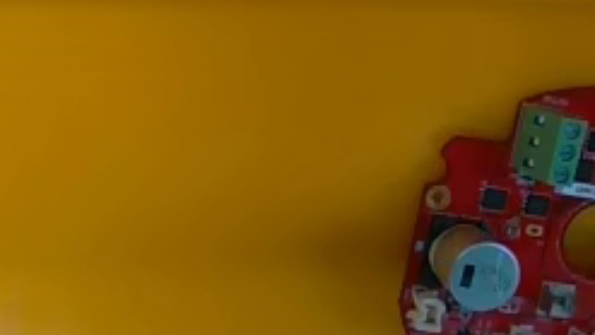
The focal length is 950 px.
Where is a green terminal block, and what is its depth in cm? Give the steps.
Location: (543, 143)
Opposite edges: (539, 182), (556, 112)
Size in the image = √((556 - 539)² + (182 - 112)²) = 72 px
Physical size ≈ 1.7 cm
Distance from the camera = focal length × physical size / size in the image = 950 × 1.7 / 72 = 22.4 cm
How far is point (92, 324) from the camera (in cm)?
23.6
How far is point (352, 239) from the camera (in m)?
0.23
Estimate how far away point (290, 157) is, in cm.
22.4
